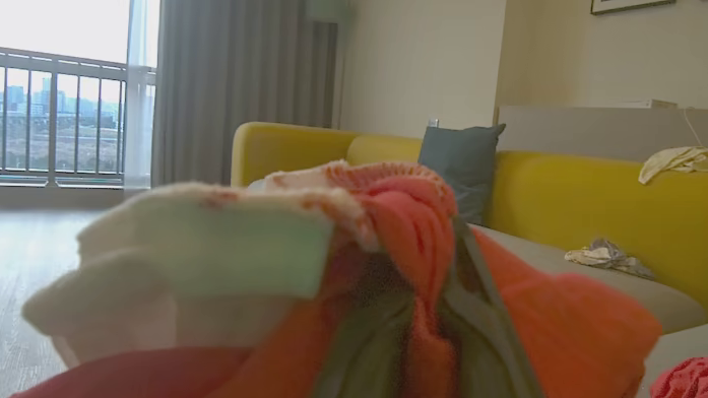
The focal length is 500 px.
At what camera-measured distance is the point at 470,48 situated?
2667 mm

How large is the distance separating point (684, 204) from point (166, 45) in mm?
3266

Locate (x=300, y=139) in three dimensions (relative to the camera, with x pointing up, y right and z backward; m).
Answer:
(0.354, -0.316, -3.056)

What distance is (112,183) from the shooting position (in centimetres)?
353.6

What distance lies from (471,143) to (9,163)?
111.59 inches

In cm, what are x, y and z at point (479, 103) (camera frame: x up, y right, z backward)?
(51.1, 66.3, -258.7)

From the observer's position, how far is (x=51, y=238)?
8.740ft

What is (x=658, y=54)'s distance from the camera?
75.41 inches

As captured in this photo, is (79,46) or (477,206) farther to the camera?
(79,46)

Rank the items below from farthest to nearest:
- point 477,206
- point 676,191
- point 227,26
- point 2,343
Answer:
point 227,26
point 477,206
point 2,343
point 676,191

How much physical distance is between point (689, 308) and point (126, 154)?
340.1cm

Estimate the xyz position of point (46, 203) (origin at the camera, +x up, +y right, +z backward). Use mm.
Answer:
(-22, -1837, -3322)

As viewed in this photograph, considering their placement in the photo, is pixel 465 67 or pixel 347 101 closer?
pixel 465 67

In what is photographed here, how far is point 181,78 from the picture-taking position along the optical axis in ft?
11.719

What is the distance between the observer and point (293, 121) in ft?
13.105

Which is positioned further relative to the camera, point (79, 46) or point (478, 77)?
point (79, 46)

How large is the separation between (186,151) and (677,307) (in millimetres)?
3219

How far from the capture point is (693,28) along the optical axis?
178.4cm

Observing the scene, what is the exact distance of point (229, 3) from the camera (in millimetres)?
3657

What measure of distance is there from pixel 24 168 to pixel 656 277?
350.6 cm

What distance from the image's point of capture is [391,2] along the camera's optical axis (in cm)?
341.8

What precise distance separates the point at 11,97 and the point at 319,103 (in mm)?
1942

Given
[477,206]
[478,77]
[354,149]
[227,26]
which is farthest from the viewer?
[227,26]
